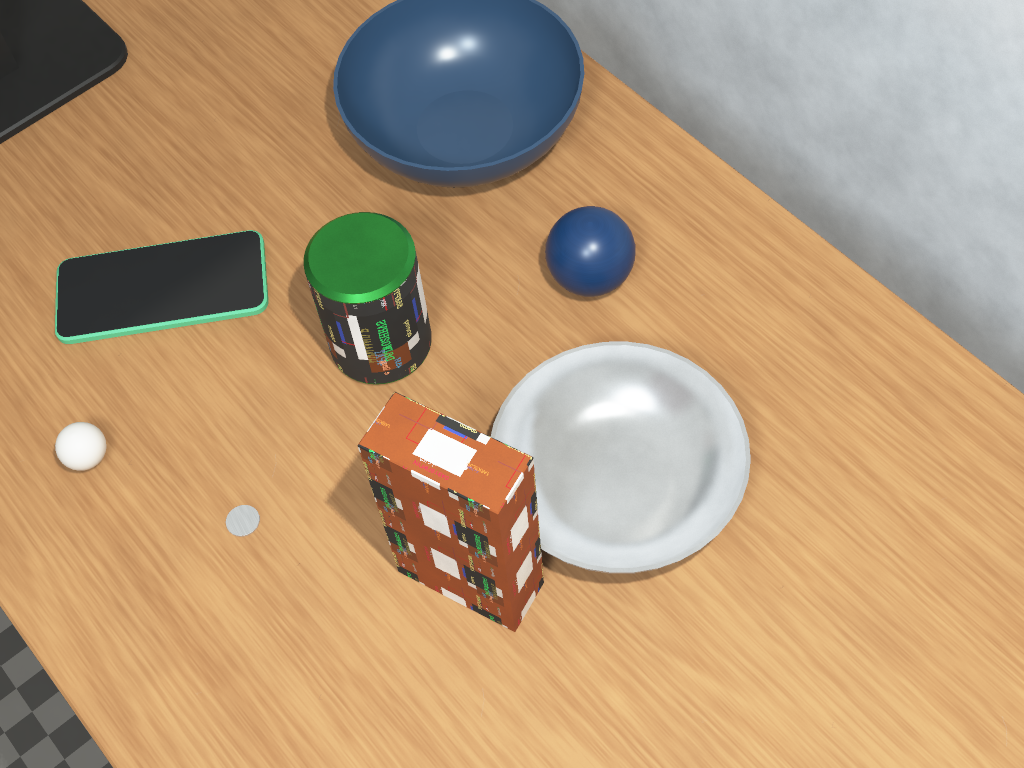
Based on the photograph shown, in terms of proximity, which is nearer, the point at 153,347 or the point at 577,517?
the point at 577,517

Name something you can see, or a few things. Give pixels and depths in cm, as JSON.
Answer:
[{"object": "box", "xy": [456, 509], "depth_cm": 71.3}, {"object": "can", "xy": [369, 296], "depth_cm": 84.6}]

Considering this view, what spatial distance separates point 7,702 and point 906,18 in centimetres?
131.7

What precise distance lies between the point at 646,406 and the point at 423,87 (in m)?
0.348

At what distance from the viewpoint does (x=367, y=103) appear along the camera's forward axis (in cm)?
104.4

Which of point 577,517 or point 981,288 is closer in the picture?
point 577,517

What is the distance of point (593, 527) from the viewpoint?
868mm

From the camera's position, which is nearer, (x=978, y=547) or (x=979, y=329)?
(x=978, y=547)

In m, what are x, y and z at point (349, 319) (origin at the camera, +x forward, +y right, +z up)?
(0.864, -0.107, 0.042)

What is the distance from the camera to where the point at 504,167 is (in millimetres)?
963

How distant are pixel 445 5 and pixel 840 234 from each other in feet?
1.651

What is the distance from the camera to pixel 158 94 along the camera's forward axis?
1.095 m

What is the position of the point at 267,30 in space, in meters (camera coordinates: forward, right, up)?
(1.126, -0.209, 0.302)

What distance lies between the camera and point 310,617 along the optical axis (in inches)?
33.50

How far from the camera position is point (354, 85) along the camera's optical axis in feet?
3.398

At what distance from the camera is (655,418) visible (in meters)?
0.904

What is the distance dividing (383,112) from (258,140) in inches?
4.11

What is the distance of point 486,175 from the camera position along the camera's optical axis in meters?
0.965
